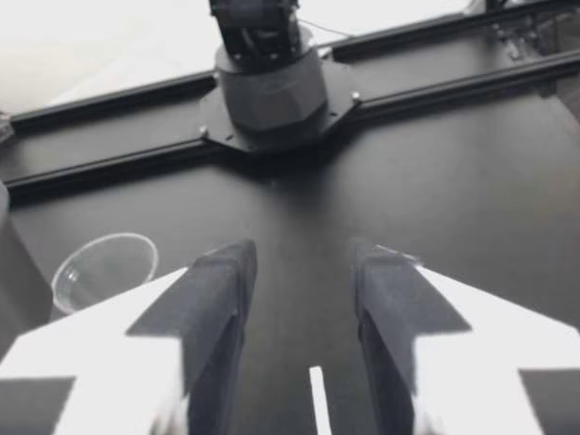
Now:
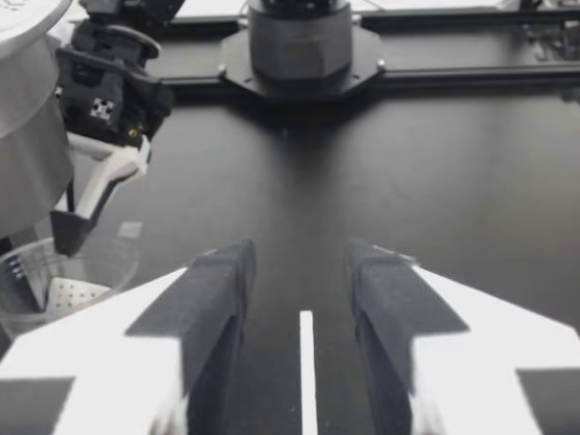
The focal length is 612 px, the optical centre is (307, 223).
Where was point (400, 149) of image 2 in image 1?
[387, 180]
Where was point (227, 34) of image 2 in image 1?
[205, 90]
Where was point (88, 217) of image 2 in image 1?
hidden
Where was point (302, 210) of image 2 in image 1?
[300, 260]
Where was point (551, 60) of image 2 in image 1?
[525, 58]
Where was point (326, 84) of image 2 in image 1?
[306, 127]
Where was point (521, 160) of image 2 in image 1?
[508, 169]
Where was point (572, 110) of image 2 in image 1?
[553, 107]
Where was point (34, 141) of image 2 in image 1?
[7, 289]
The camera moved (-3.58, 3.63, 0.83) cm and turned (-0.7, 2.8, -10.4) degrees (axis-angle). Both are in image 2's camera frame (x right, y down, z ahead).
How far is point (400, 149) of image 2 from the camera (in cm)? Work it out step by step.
Same point in image 1: (387, 180)
Lens distortion: small
Corrected for the turn = (387, 180) rotated by (0.7, -2.8, 10.4) degrees = (364, 185)
Disparity in x = 364 − 400 = -36 px
Pixels from centre = 364 − 307 = 57 px
Depth = (focal length × move right − pixels from centre × move ahead) / disparity = (612 × (-3.58) − 57 × 0.83) / (-36) = (-2190.96 − 47.31) / (-36) = -2238.27 / (-36) = 62.2 cm
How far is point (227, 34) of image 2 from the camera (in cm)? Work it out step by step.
Same point in image 1: (205, 90)
Lens distortion: small
Corrected for the turn = (205, 90) rotated by (0.7, -2.8, 10.4) degrees = (201, 62)
Disparity in y = 62 − 34 = 28 px
Pixels from centre = 62 − 223 = -161 px
Depth = (focal length × move down − pixels from centre × move ahead) / disparity = (612 × 3.63 − (-161) × 0.83) / 28 = (2221.56 − (-133.63)) / 28 = 2355.19 / 28 = 84.1 cm
